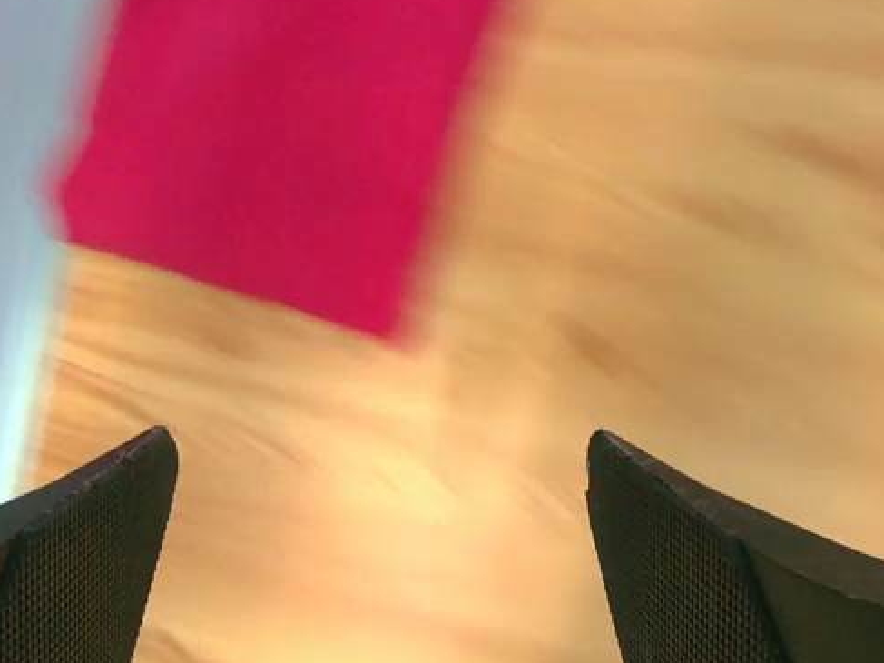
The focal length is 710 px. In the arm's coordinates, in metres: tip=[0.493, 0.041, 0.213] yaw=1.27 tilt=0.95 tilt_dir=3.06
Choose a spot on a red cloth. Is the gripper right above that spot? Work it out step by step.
Red cloth: pixel (289, 59)
Where the gripper would land: (503, 423)
Offset right in the picture ≈ -0.110 m
Offset up in the picture ≈ 0.189 m
Picture right, in the arm's axes = (cos(yaw), sin(yaw)) = (cos(1.27), sin(1.27)) = (0.296, 0.955)
Picture up, in the arm's axes = (-sin(yaw), cos(yaw)) = (-0.955, 0.296)
Move = offset right * picture right + offset up * picture up = -0.110 * (0.296, 0.955) + 0.189 * (-0.955, 0.296) = (-0.213, -0.049) m
New position = tip + move = (0.493, 0.041) + (-0.213, -0.049) = (0.280, -0.008) m
Length of the move = sqrt((-0.213)^2 + (-0.049)^2) = 0.219 m
Lined up (within 0.02 m)? 0.219 >= 0.02, so no
